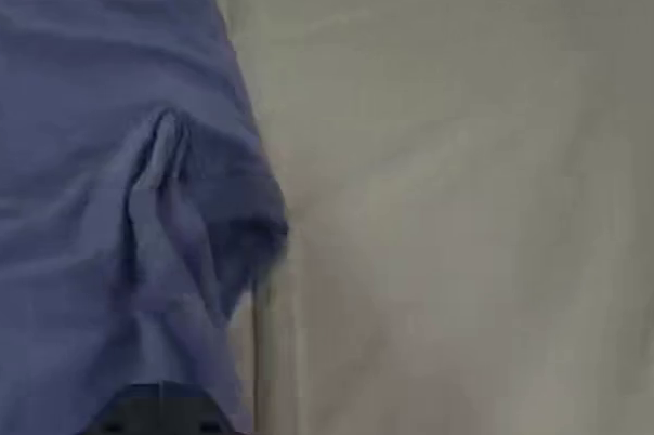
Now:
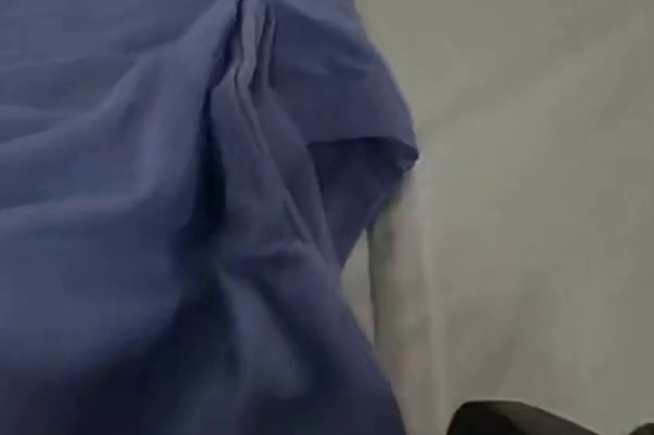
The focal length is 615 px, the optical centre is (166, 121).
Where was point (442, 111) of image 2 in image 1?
[319, 189]
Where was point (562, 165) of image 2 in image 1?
[416, 228]
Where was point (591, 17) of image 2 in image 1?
[455, 108]
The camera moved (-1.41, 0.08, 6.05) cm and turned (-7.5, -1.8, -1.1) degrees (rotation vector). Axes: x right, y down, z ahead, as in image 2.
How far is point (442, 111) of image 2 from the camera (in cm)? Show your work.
In image 1: (319, 189)
Lens distortion: too large to triangulate
Depth by eye ≈ 16.2 cm
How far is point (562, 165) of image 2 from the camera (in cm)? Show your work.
In image 1: (416, 228)
Lens distortion: too large to triangulate
Depth by eye ≈ 15.0 cm
